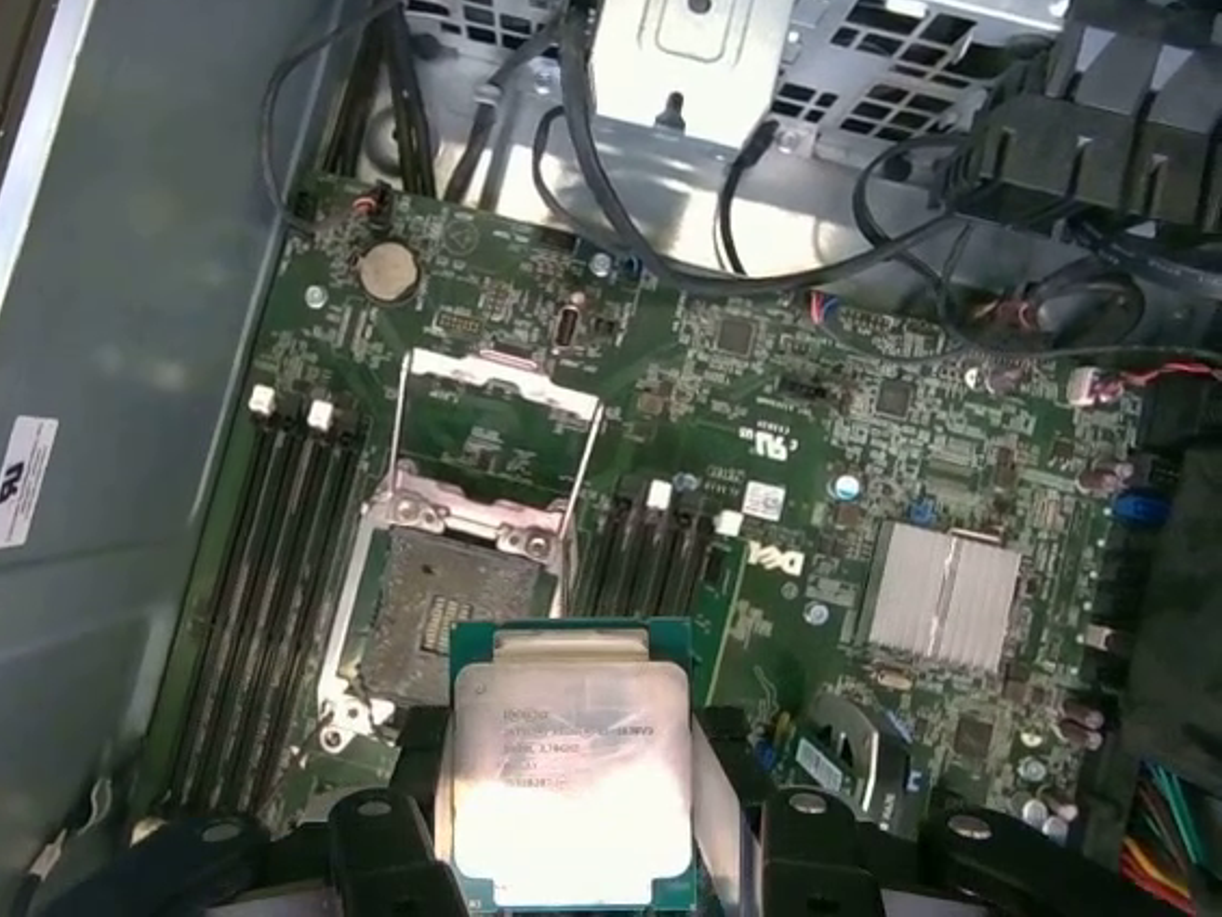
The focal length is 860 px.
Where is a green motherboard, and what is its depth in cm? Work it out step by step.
Location: (773, 479)
Edges: (216, 488), (1070, 689)
Span in pixels = √((1070 - 216)² + (689 - 488)²) = 877 px
Physical span ≈ 30.0 cm
Depth = focal length · physical span / span in pixels = 860 · 30.0 / 877 = 29.4 cm
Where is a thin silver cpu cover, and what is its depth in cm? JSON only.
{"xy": [569, 753], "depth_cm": 15.4}
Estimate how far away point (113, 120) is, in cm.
17.7
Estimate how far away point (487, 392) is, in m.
0.299
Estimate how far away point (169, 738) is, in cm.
29.2
